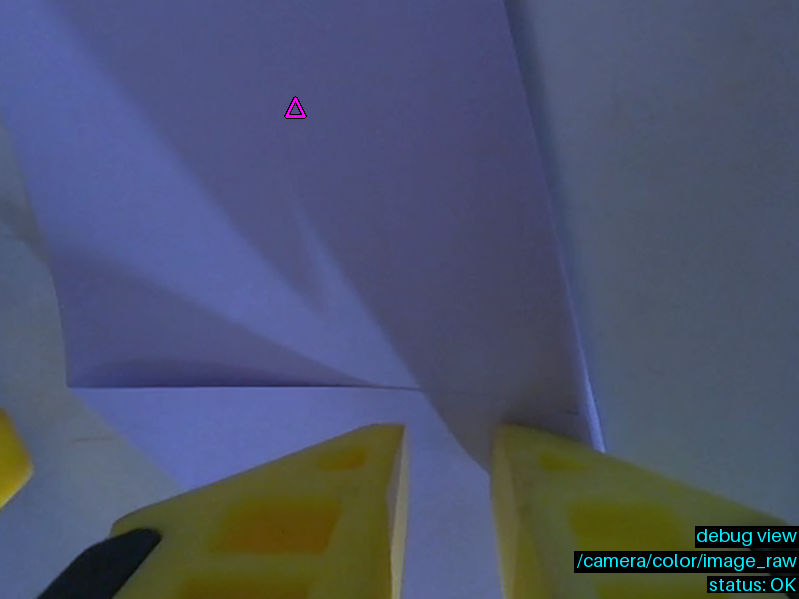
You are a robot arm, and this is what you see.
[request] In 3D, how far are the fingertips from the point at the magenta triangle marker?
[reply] 2.0 inches
